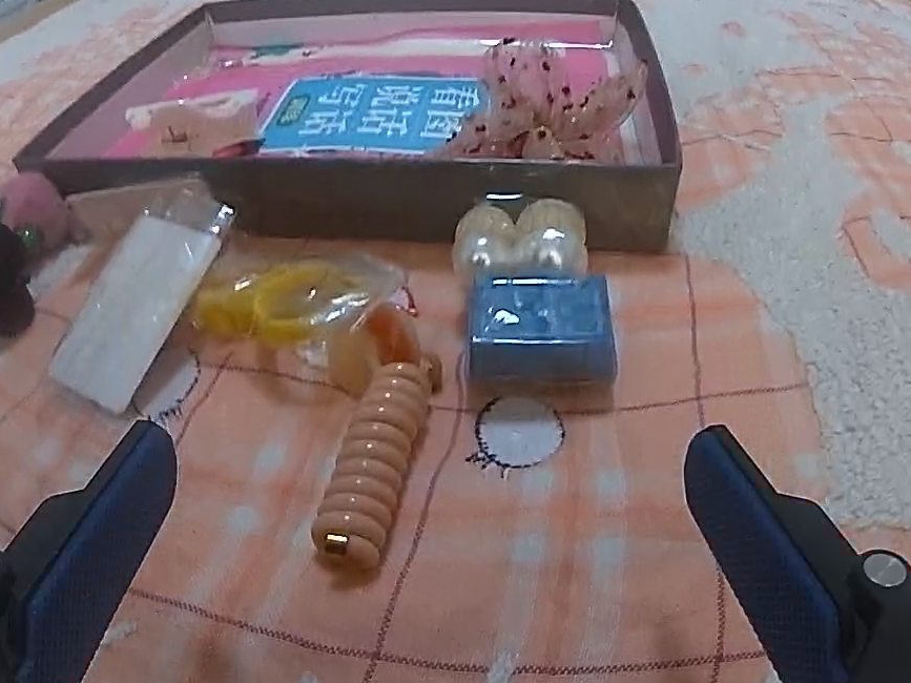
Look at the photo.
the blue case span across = 0.041 metres
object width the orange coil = 0.018 metres
